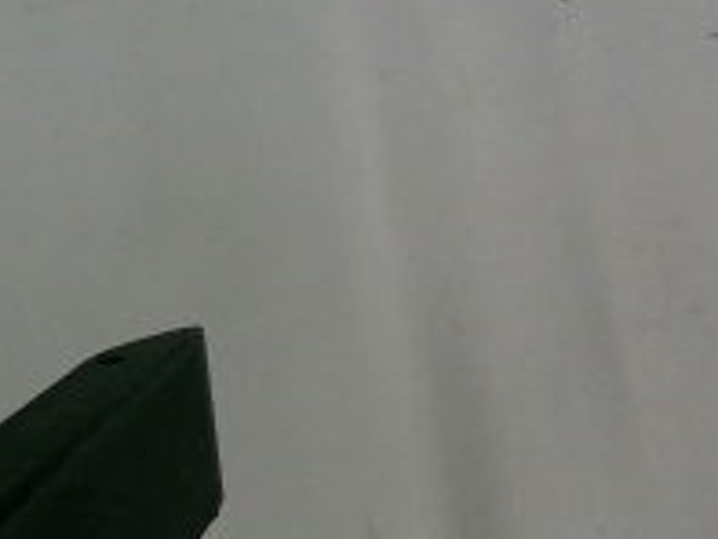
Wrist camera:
### Has the spot at (668, 1) got more than 0.3 m of space between it and the camera? Answer yes or no.
No

### Checking: how far is the spot at (246, 114) from my camera right now (m)? Round it.
From where the picture was taken, the spot at (246, 114) is about 0.21 m away.

### How far is the spot at (267, 267) from me, looking through this camera (m)? Round it.
From where the picture was taken, the spot at (267, 267) is about 0.20 m away.

